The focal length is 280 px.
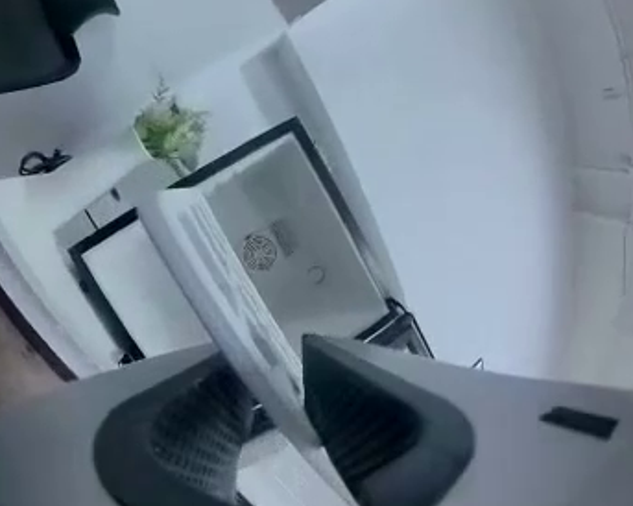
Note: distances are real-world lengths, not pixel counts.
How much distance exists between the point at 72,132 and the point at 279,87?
641 millimetres

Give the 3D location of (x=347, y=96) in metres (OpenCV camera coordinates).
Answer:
(0.109, -0.478, 0.780)

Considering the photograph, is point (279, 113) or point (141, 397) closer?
point (141, 397)

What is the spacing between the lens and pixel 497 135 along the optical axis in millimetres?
1018

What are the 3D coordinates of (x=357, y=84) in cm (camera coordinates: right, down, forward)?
(14.2, -52.3, 77.6)

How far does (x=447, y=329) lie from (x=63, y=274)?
49.58 inches

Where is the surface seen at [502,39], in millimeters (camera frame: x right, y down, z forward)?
(872, -887, 915)

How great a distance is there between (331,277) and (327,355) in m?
0.594

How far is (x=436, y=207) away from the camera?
39.34 inches

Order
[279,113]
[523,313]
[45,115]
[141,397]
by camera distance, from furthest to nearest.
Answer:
1. [523,313]
2. [279,113]
3. [45,115]
4. [141,397]

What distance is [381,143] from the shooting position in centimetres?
86.1

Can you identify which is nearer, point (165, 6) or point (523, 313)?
point (165, 6)

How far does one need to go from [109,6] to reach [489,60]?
1.356m

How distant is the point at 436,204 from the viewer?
995 millimetres

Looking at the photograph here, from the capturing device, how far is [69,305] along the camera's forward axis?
1.107 feet

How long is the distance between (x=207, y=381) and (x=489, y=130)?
129.4cm

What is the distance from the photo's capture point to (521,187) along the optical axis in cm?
112.6

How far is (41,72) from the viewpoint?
1.066 ft

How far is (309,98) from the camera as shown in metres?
0.793

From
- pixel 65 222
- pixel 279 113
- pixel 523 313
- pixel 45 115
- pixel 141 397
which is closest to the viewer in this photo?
pixel 141 397

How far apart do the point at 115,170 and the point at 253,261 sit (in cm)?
35.5

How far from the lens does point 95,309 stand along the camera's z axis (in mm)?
383
